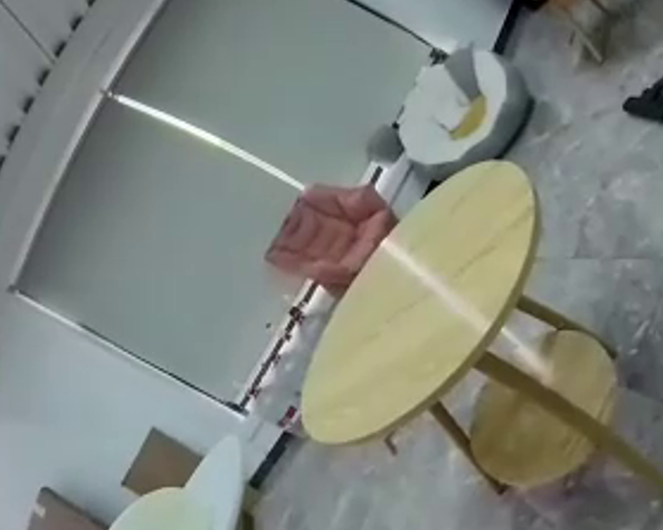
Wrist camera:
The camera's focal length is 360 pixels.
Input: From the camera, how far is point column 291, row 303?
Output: It's 2.65 metres away.
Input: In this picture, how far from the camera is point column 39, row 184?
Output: About 2.13 metres from the camera.
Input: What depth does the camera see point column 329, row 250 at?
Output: The depth is 2.47 metres.
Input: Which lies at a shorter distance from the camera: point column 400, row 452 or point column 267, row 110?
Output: Looks like point column 400, row 452.
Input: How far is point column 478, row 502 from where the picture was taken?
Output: 0.99 metres.
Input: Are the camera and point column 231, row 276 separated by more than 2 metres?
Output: yes
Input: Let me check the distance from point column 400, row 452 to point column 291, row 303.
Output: About 1.44 metres apart.
